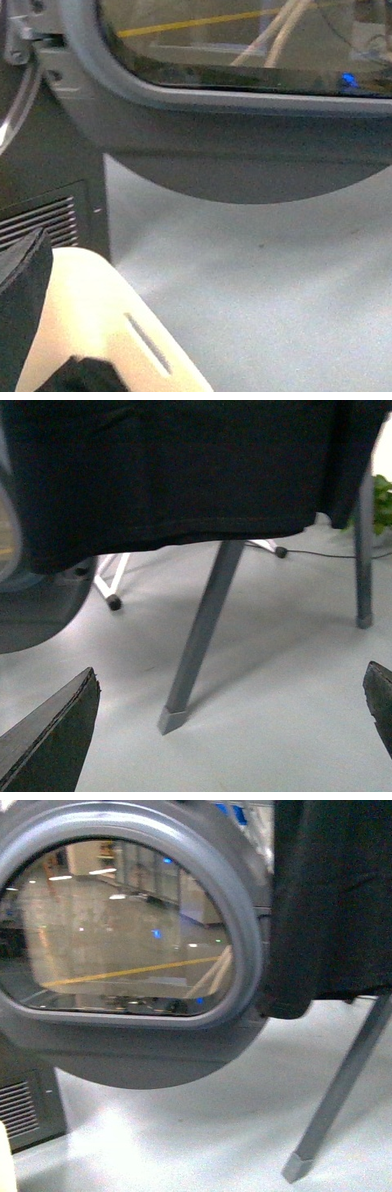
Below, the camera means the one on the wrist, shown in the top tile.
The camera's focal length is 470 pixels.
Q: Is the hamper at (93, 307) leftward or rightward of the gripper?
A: left
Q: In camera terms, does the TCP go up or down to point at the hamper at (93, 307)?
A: down
